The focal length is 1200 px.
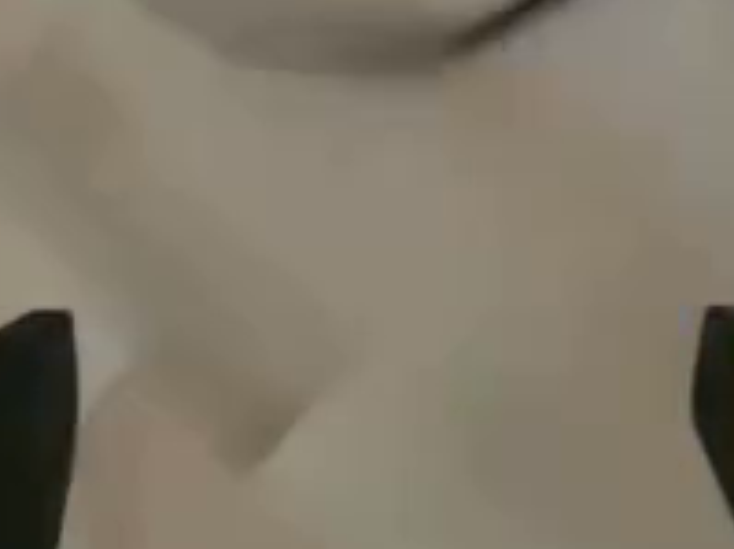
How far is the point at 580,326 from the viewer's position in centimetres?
21.1

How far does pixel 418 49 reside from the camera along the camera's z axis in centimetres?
22.0

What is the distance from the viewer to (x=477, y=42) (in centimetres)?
21.7

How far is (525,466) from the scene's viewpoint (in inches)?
8.38

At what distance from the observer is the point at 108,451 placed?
0.758 feet

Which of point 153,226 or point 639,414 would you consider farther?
point 153,226

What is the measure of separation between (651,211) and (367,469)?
0.07 meters

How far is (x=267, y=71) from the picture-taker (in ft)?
0.74

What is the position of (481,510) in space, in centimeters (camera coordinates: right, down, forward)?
(1.9, 4.0, 21.4)

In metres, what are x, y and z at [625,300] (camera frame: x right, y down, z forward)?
(0.044, 0.004, 0.210)

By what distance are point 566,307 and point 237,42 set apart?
0.260 ft

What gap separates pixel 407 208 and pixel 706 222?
51 mm

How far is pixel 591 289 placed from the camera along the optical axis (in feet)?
0.69

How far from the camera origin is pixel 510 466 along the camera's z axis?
213mm

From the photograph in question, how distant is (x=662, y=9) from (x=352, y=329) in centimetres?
7.9

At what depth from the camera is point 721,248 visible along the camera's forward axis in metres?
0.21

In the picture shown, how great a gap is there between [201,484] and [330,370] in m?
0.03

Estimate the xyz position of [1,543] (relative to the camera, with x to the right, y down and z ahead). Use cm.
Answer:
(-2.6, 1.9, 8.4)

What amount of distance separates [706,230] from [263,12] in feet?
0.30
